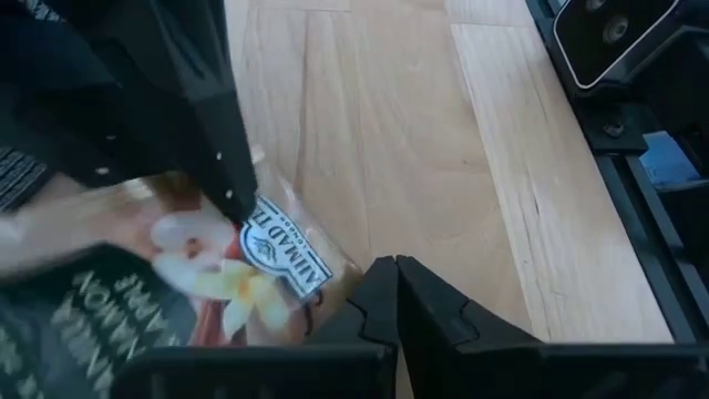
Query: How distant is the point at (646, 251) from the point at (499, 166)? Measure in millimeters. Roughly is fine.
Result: about 62mm
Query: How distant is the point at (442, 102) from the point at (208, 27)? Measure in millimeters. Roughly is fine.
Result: about 93mm
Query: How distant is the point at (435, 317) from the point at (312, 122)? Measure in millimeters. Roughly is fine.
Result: about 91mm
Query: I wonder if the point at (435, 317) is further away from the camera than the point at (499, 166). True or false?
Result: false
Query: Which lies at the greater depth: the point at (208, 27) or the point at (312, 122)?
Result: the point at (312, 122)
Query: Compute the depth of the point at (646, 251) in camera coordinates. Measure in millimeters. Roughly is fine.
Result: about 133mm
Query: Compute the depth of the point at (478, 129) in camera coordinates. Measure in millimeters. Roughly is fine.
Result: about 146mm
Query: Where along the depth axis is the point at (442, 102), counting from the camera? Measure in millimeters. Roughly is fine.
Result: about 148mm
